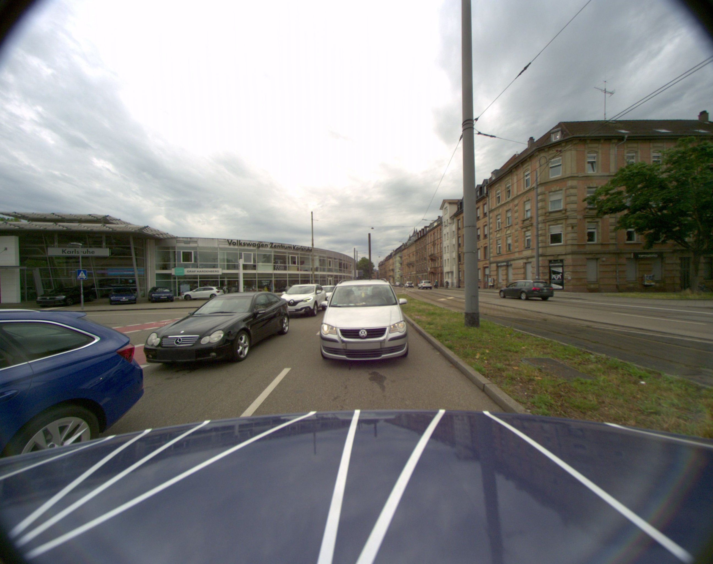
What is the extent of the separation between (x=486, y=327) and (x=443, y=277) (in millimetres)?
51726

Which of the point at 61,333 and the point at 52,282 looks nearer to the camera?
the point at 61,333

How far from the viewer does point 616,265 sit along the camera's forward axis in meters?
25.2

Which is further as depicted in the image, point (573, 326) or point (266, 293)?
point (266, 293)

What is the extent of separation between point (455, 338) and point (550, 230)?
27.3 m

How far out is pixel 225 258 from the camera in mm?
31777

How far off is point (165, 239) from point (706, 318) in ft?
135

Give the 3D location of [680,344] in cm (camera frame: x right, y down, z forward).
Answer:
(791, 146, 613)

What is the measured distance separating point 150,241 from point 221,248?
23.3 feet

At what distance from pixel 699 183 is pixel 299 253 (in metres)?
37.3

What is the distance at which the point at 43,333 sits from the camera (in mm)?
2251

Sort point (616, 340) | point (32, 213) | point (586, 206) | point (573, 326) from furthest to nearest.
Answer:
point (32, 213), point (586, 206), point (573, 326), point (616, 340)

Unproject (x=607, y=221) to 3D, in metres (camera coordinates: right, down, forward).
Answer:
(25.01, -6.36, 25.11)

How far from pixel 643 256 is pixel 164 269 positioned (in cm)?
5119

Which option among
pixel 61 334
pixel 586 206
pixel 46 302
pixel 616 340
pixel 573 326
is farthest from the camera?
pixel 586 206

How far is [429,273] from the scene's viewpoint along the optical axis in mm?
69001

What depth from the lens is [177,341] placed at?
4.63 meters

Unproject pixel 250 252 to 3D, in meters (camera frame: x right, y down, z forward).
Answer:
(-14.40, -4.36, 33.58)

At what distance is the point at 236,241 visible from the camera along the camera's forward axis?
31385 millimetres

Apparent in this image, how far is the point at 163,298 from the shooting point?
24134 mm

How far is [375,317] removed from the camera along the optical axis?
4969 millimetres

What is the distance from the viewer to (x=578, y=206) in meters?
25.1
